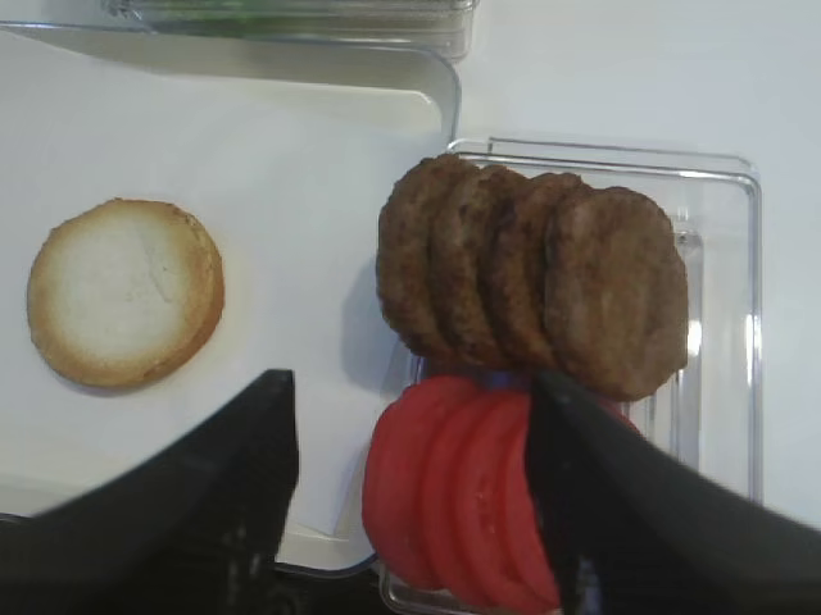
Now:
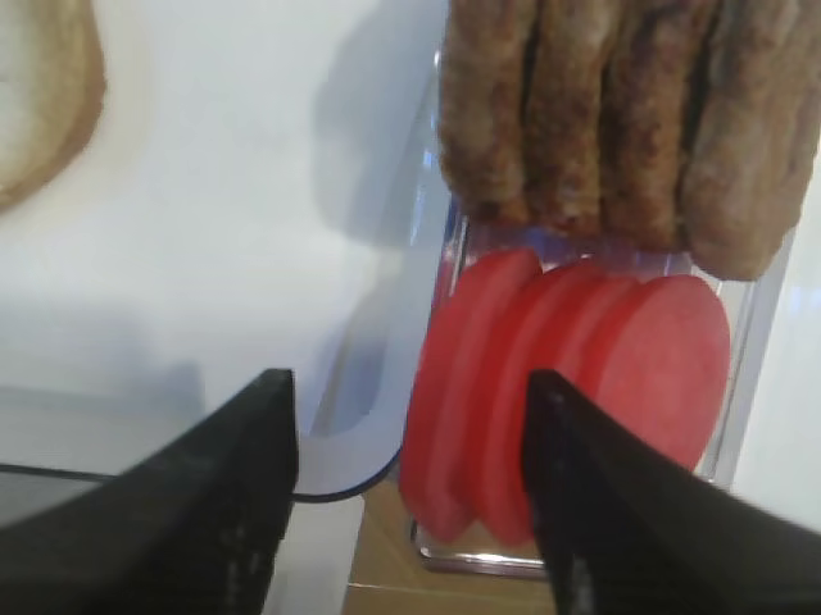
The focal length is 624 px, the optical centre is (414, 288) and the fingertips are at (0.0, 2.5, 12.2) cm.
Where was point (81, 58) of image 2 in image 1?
[211, 287]
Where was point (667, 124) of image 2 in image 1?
[513, 284]
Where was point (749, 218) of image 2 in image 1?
[592, 342]
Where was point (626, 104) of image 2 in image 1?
[489, 275]
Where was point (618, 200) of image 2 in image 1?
[502, 334]
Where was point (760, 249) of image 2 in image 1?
[623, 370]
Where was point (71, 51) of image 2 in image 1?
[206, 284]
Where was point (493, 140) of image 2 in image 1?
[404, 294]
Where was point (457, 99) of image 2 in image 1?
[383, 275]
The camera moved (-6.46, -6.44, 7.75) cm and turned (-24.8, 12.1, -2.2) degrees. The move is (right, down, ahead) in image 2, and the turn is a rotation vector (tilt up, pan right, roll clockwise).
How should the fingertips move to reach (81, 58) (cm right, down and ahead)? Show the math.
In image 1: (211, 287)
Lens distortion: small
Without the rotation = (211, 287) rotated by (24.8, -12.1, 2.2) degrees = (22, -32)
Parallax in y = -32 - 58 = -90 px
Pixels from centre = -32 - 288 = -320 px
Depth = (focal length × move down - pixels from centre × move ahead) / parallax = (624 × (-6.44) - (-320) × 7.75) / (-90) = (-4018.56 - (-2480)) / (-90) = -1538.56 / (-90) = 17.1 cm
Right of the camera ≈ -9.0 cm
Down from the camera ≈ -6.2 cm
From the fingertips = (right, down, depth) - fingertips = (-9.0, -6.2, 17.1) - (0.0, 2.5, 12.2) = (-9.0, -8.7, 4.9) cm
Between the fingers? no
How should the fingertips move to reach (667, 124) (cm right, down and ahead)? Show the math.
In image 1: (513, 284)
Lens distortion: small
Without the rotation = (513, 284) rotated by (24.8, -12.1, 2.2) degrees = (387, -3)
Parallax in x = 387 - 667 = -280 px
Pixels from centre = 387 - 414 = -27 px
Depth = (focal length × move right - pixels from centre × move ahead) / parallax = (624 × (-6.46) - (-27) × 7.75) / (-280) = (-4031.04 - (-209.25)) / (-280) = -3821.79 / (-280) = 13.6 cm
Right of the camera = (x - centre x) × depth / focal length = (667 - 414) × 13.6 / 624 = 5.5 cm
Down from the camera = (y - centre y) × depth / focal length = (124 - 288) × 13.6 / 624 = -3.6 cm
From the fingertips = (right, down, depth) - fingertips = (5.5, -3.6, 13.6) - (0.0, 2.5, 12.2) = (5.5, -6.1, 1.4) cm
Between the fingers? no
